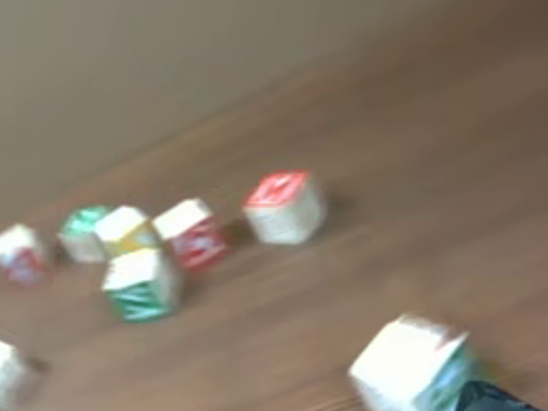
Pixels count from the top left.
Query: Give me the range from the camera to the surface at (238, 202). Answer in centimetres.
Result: The surface at (238, 202) sits about 50 cm away.
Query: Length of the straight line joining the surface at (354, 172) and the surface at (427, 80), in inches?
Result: Approximately 4 in.
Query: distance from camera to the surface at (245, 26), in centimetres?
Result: The depth is 60 cm.
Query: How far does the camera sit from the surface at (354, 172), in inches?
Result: That's 19 in.
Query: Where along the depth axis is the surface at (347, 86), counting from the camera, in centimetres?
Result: Roughly 57 cm from the viewpoint.
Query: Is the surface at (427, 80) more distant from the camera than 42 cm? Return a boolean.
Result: true
